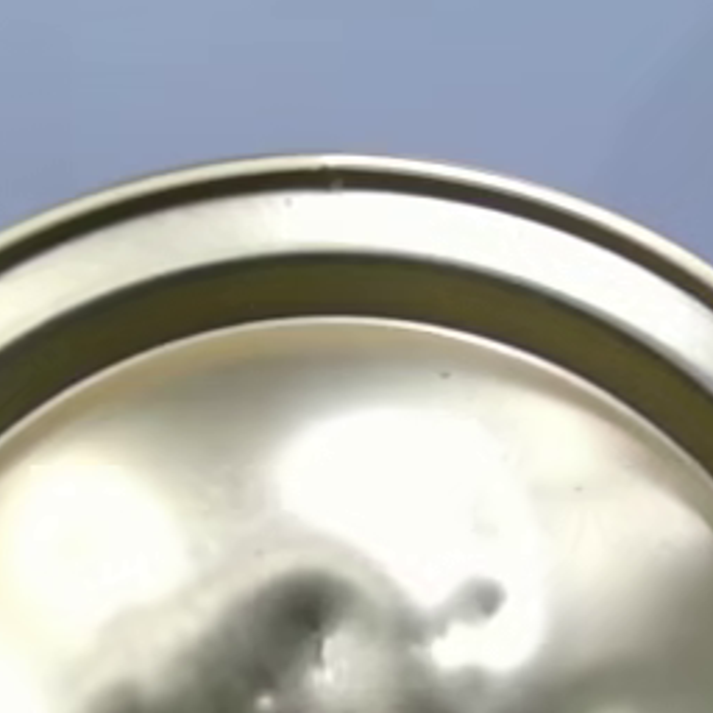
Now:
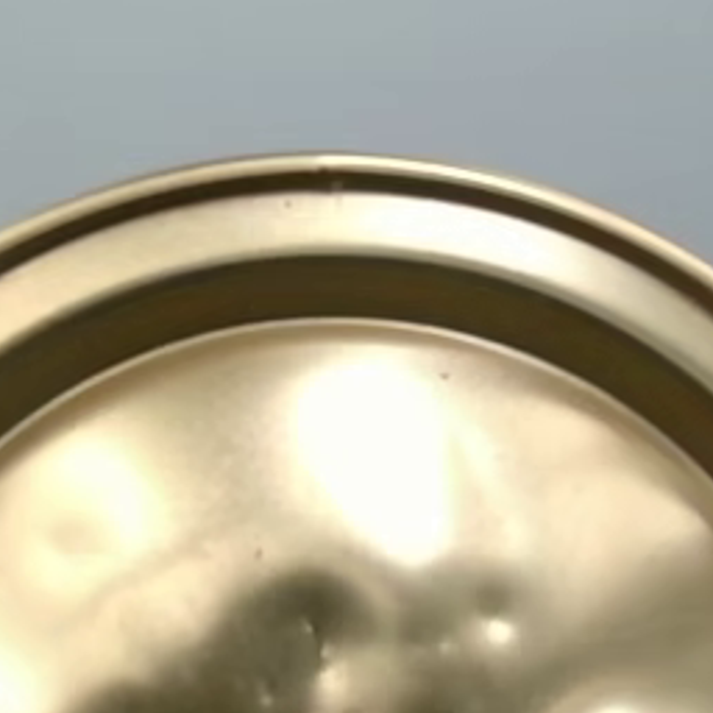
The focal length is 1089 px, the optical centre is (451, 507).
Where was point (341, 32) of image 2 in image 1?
out of view
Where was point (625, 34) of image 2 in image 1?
out of view
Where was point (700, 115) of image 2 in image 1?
out of view
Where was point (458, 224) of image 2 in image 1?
moved
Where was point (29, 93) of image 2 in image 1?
out of view
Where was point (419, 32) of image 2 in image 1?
out of view
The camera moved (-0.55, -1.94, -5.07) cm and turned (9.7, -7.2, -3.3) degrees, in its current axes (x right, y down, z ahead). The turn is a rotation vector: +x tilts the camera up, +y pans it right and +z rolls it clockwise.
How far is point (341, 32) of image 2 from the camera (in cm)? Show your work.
Same point in image 1: out of view, so can't triangulate
Depth by eye: about 39.5 cm
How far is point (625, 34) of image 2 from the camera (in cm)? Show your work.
Same point in image 1: out of view, so can't triangulate
Depth by eye: about 43.2 cm
